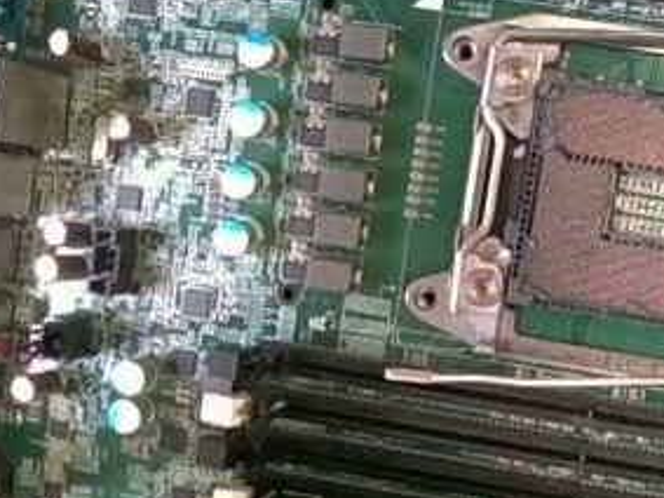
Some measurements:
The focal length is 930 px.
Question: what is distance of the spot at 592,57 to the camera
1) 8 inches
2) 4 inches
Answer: 1)

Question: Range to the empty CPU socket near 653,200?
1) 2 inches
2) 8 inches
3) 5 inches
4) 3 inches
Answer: 2)

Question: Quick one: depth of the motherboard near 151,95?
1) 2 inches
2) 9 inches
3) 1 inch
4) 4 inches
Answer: 2)

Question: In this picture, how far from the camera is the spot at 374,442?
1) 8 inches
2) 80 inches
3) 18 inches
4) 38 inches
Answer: 1)

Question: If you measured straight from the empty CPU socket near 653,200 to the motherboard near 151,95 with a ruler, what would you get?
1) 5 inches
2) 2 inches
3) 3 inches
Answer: 1)

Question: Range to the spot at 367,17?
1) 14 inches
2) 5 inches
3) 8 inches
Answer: 3)

